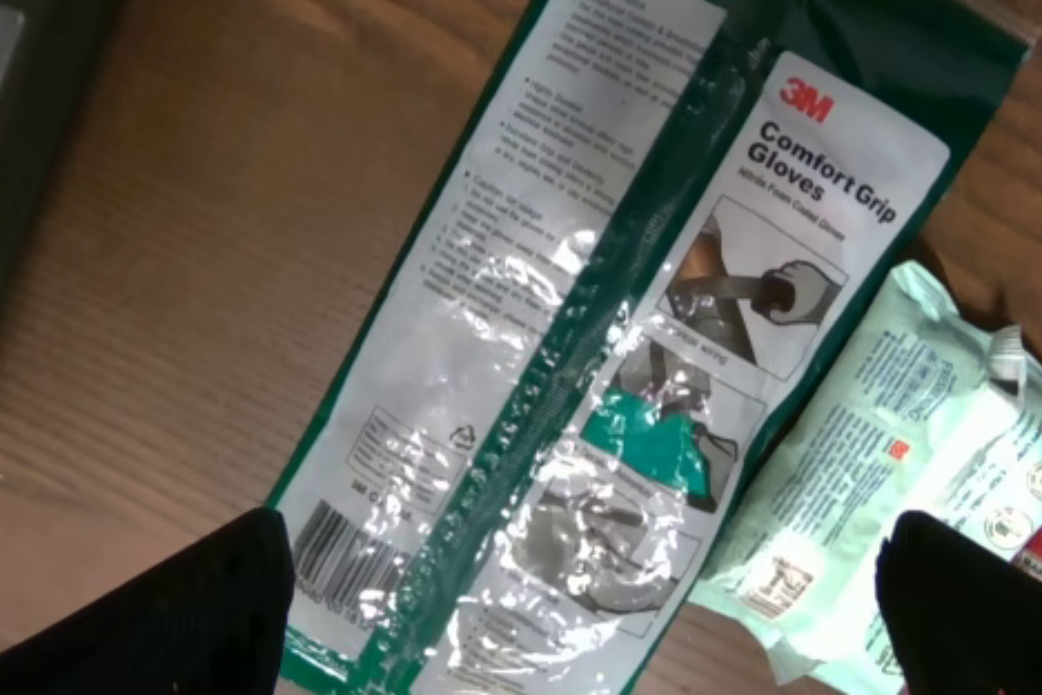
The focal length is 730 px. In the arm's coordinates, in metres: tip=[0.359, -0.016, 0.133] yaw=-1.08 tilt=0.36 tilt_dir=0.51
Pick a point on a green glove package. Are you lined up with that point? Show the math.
Green glove package: pixel (749, 83)
Going straight down, the gripper lands at: (581, 364)
Offset right in the picture ≈ 0.048 m
Offset up in the picture ≈ 0.083 m
Picture right, in the arm's axes = (cos(yaw), sin(yaw)) = (cos(-1.08), sin(-1.08)) = (0.471, -0.882)
Picture up, in the arm's axes = (-sin(yaw), cos(yaw)) = (0.882, 0.471)
Move = offset right · picture right + offset up · picture up = 0.048 · (0.471, -0.882) + 0.083 · (0.882, 0.471) = (0.096, -0.003) m
Goal = tip + move = (0.359, -0.016) + (0.096, -0.003) = (0.455, -0.019) m
Length of the move = √(0.096² + (-0.003)²) = 0.096 m
Lined up (within 0.02 m)? 0.096 ≥ 0.02, so no
